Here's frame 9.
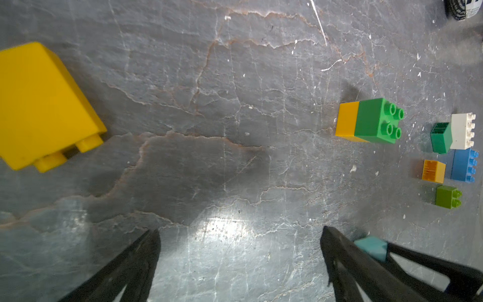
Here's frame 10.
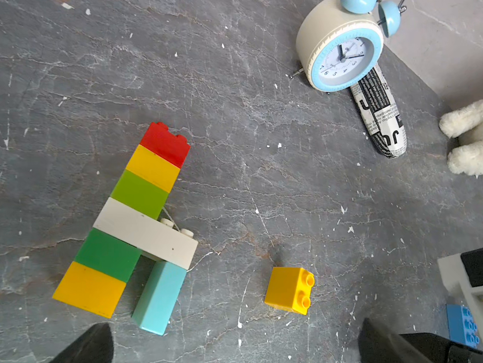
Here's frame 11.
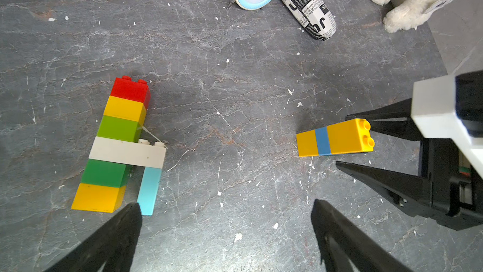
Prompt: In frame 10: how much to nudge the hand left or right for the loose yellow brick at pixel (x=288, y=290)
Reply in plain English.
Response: Lining my fingers up with the loose yellow brick at pixel (x=288, y=290) takes a sideways move of 4.2 cm right.

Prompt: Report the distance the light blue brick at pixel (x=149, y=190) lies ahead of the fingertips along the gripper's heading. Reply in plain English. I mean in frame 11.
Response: Moving straight along its axis, the tool tip reaches the level of the light blue brick at pixel (x=149, y=190) after 5.7 cm.

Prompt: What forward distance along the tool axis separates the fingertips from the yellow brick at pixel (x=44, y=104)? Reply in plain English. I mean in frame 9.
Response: Only counting the approach direction, the yellow brick at pixel (x=44, y=104) is forward of the fingertip plane by 0.6 cm.

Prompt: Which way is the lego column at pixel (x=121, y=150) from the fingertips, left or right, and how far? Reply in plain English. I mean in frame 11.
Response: The off-center distance of the lego column at pixel (x=121, y=150) from the gripper centerline is 10.0 cm left.

